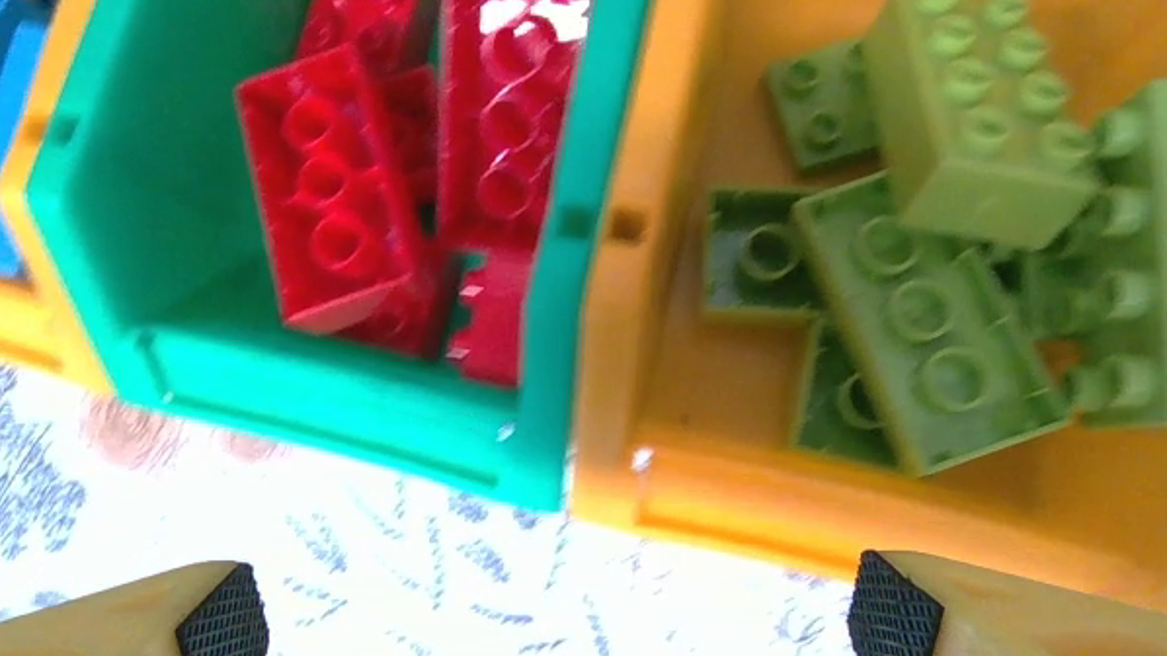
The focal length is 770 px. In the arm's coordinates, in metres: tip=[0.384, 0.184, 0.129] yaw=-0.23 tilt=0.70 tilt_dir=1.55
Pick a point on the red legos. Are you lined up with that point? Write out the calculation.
Red legos: pixel (379, 127)
Spot straight below the gripper: (628, 536)
Gap right in the image ≈ -0.050 m
Gap up in the image ≈ 0.097 m
Image right, in the arm's axes = (cos(yaw), sin(yaw)) = (cos(-0.23), sin(-0.23)) = (0.974, -0.228)
Image up, in the arm's axes = (-sin(yaw), cos(yaw)) = (0.228, 0.974)
Move = gap right * image right + gap up * image up = -0.050 * (0.974, -0.228) + 0.097 * (0.228, 0.974) = (-0.027, 0.106) m
Target = tip + move = (0.384, 0.184) + (-0.027, 0.106) = (0.357, 0.290) m
Distance to move = sqrt((-0.027)^2 + 0.106^2) = 0.109 m
Lined up (within 0.02 m)? 0.109 >= 0.02, so no
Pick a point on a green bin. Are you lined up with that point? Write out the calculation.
Green bin: pixel (547, 332)
Spot straight below the gripper: (628, 536)
Gap right in the image ≈ -0.007 m
Gap up in the image ≈ 0.040 m
Image right, in the arm's axes = (cos(yaw), sin(yaw)) = (cos(-0.23), sin(-0.23)) = (0.974, -0.228)
Image up, in the arm's axes = (-sin(yaw), cos(yaw)) = (0.228, 0.974)
Move = gap right * image right + gap up * image up = -0.007 * (0.974, -0.228) + 0.040 * (0.228, 0.974) = (0.002, 0.041) m
Target = tip + move = (0.384, 0.184) + (0.002, 0.041) = (0.386, 0.225) m
Distance to move = sqrt(0.002^2 + 0.041^2) = 0.041 m
Lined up (within 0.02 m)? 0.041 >= 0.02, so no
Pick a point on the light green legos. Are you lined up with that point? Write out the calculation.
Light green legos: pixel (933, 284)
Spot straight below the gripper: (628, 536)
Gap right in the image ≈ 0.070 m
Gap up in the image ≈ 0.052 m
Image right, in the arm's axes = (cos(yaw), sin(yaw)) = (cos(-0.23), sin(-0.23)) = (0.974, -0.228)
Image up, in the arm's axes = (-sin(yaw), cos(yaw)) = (0.228, 0.974)
Move = gap right * image right + gap up * image up = 0.070 * (0.974, -0.228) + 0.052 * (0.228, 0.974) = (0.080, 0.035) m
Target = tip + move = (0.384, 0.184) + (0.080, 0.035) = (0.464, 0.219) m
Distance to move = sqrt(0.080^2 + 0.035^2) = 0.087 m
Lined up (within 0.02 m)? 0.087 >= 0.02, so no
